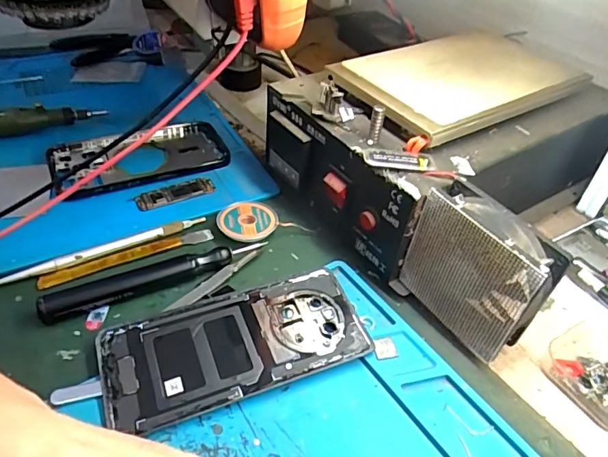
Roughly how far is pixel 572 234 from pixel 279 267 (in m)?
0.241

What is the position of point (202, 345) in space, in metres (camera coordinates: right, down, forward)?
(-0.061, 0.070, 0.285)

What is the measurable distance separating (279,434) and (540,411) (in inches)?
6.05

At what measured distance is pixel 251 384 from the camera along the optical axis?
0.271 meters

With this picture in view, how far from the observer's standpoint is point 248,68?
49.9 cm

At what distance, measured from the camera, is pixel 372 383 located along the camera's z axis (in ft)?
0.916

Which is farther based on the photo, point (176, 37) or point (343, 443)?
point (176, 37)

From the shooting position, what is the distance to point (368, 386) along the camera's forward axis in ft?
0.911

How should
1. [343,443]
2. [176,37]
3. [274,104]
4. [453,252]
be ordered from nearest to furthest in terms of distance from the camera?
[343,443] → [453,252] → [274,104] → [176,37]

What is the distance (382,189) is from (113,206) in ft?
0.717

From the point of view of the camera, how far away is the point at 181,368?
270 millimetres

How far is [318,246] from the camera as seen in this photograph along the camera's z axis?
37.0 centimetres

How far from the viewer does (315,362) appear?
11.13 inches

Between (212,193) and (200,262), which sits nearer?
(200,262)

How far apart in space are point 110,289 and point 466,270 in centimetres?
22.2

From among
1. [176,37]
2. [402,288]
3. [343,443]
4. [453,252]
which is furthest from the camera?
[176,37]

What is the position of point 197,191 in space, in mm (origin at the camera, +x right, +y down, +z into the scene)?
(-89, -30, 396)

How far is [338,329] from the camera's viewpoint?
0.297m

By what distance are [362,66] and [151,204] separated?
0.202 metres

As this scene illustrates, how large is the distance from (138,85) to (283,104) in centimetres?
24.0

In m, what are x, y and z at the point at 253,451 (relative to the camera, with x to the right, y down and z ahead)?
(-0.026, 0.116, 0.247)

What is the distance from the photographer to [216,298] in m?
0.311

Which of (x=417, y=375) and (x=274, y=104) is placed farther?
(x=274, y=104)
